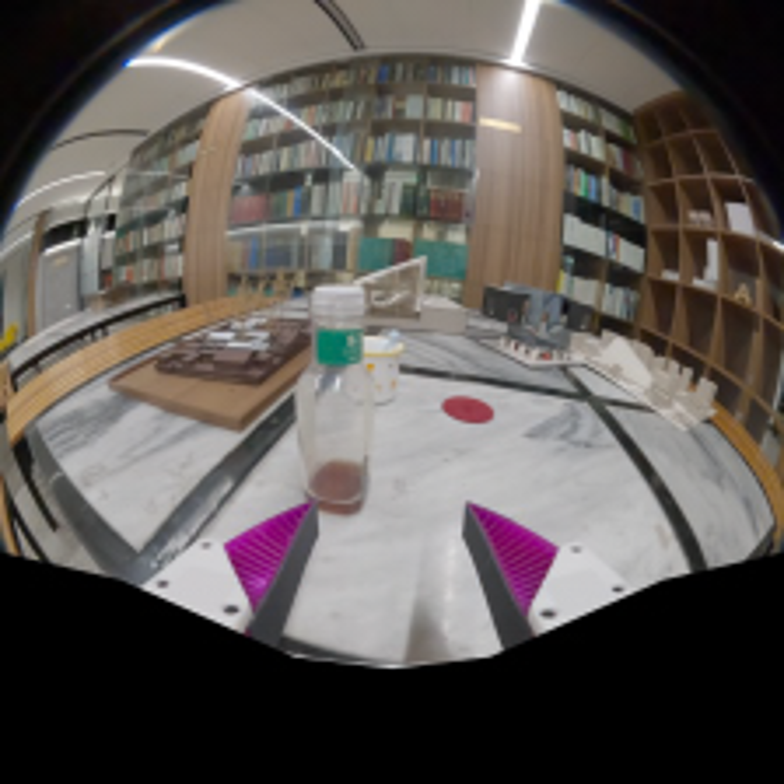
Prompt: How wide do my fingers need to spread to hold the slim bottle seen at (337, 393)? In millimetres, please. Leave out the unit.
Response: 56

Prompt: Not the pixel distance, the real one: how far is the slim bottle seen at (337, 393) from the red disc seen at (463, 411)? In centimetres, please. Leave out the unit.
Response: 31.7

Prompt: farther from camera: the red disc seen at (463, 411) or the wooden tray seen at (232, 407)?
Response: red disc

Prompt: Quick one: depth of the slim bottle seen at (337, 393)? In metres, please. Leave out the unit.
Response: 0.233

